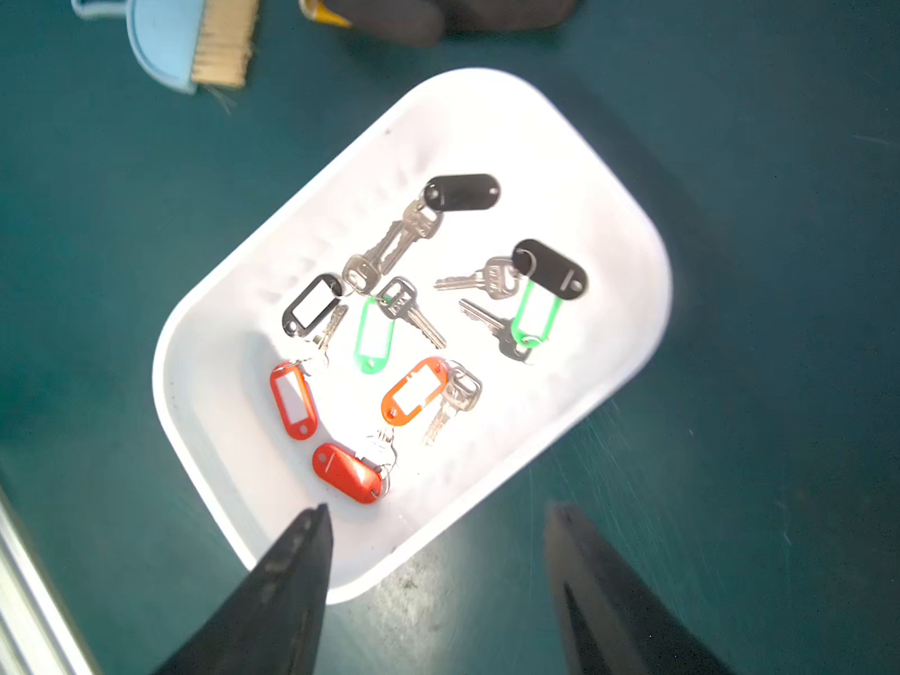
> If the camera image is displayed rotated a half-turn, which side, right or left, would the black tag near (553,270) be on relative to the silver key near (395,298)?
left
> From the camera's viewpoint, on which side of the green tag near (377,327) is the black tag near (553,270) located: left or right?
right
